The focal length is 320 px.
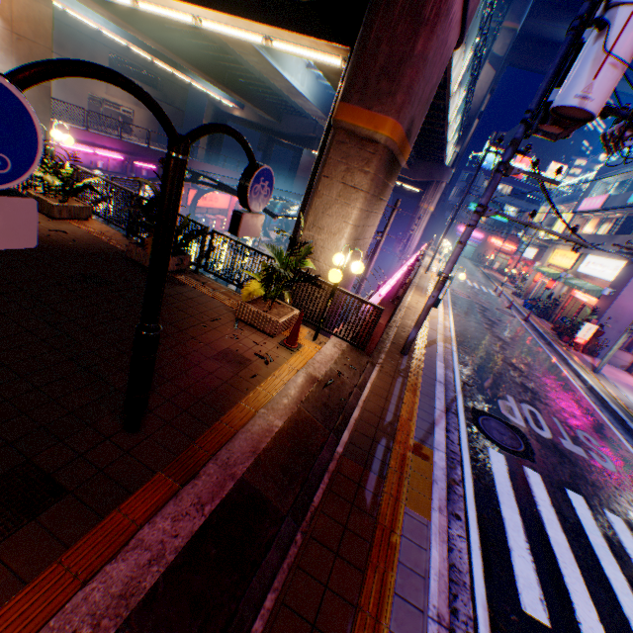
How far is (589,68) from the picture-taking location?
5500mm

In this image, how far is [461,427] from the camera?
275 inches

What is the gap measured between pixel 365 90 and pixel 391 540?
807cm

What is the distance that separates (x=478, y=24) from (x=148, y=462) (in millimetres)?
19913

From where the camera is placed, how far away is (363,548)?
3.60 meters

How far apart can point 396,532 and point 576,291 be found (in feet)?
83.3

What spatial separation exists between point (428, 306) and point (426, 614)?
6.33m

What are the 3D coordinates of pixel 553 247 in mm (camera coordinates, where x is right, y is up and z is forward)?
(22056, 6400, 29469)

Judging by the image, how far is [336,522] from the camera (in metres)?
3.77

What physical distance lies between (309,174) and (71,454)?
51510 millimetres

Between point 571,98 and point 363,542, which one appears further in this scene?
point 571,98

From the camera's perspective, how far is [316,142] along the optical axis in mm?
39031

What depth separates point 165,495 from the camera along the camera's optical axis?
320 cm

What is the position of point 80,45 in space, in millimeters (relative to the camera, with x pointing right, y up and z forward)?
(-26365, 30235, 35375)

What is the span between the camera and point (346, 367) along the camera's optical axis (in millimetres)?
6855

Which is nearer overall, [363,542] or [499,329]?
[363,542]

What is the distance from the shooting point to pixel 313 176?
27.9 feet

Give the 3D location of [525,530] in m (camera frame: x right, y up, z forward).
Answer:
(3.28, -3.36, 4.97)

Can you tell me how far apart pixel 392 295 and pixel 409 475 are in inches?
252

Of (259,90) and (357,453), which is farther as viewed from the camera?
(259,90)

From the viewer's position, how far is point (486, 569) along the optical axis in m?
4.14

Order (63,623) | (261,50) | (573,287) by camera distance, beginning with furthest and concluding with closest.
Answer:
1. (573,287)
2. (261,50)
3. (63,623)

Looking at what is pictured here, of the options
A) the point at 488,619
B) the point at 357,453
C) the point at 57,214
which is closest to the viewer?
the point at 488,619
